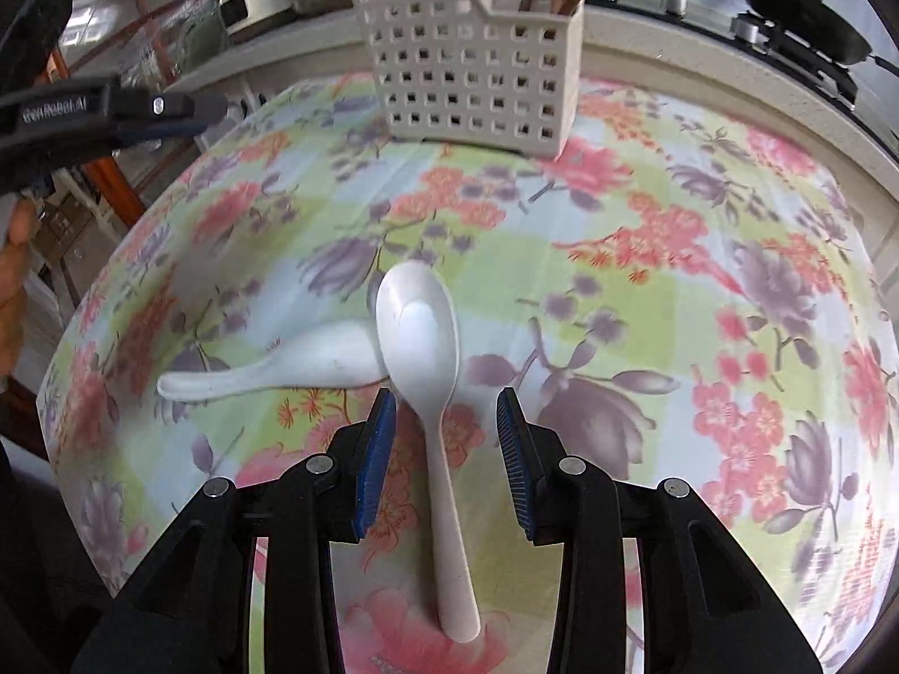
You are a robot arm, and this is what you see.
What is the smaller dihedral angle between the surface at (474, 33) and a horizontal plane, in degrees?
88 degrees.
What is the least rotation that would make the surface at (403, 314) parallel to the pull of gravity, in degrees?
66 degrees.
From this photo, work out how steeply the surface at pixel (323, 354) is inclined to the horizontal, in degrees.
20 degrees.
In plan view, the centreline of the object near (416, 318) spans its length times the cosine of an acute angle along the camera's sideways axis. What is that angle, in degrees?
87 degrees.
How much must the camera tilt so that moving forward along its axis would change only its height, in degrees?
30 degrees.
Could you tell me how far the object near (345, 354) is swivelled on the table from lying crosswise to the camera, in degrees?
7 degrees.
